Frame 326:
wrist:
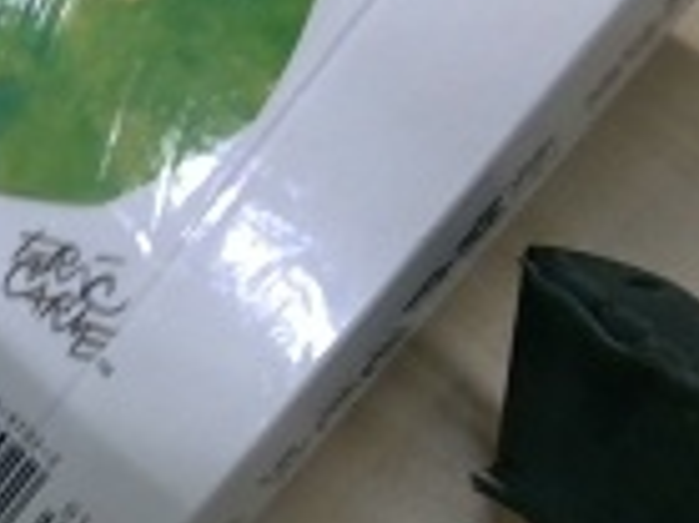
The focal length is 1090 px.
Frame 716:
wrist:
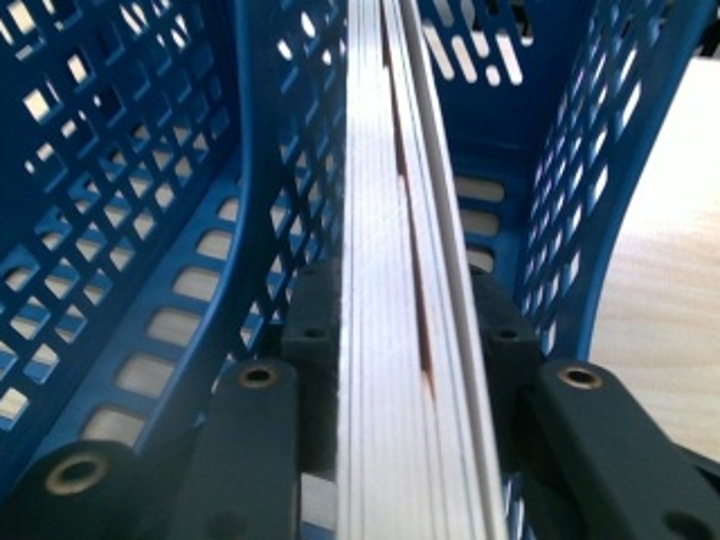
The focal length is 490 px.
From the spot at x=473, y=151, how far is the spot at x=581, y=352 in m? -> Approximately 0.196 m
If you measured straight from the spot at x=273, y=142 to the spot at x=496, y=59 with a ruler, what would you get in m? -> Approximately 0.145 m
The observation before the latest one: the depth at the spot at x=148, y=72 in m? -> Approximately 0.087 m
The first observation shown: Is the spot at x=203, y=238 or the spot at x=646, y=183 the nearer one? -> The spot at x=203, y=238
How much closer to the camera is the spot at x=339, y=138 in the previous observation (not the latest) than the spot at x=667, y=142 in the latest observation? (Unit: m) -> 0.188 m
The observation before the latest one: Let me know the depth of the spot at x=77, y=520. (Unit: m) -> Approximately 0.099 m
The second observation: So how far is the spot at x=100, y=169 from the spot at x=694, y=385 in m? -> Approximately 0.247 m
